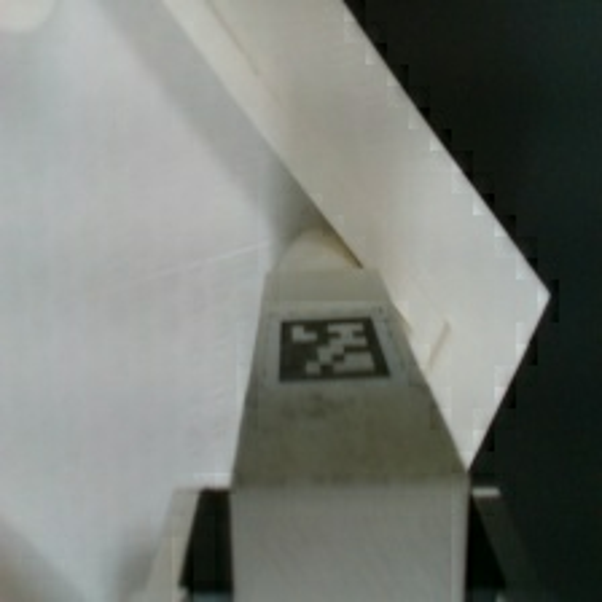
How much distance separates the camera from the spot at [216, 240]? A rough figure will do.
~14 cm.
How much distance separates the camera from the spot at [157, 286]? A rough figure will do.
~15 cm.
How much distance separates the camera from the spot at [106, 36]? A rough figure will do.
~13 cm.
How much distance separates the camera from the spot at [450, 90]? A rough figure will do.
~14 cm.
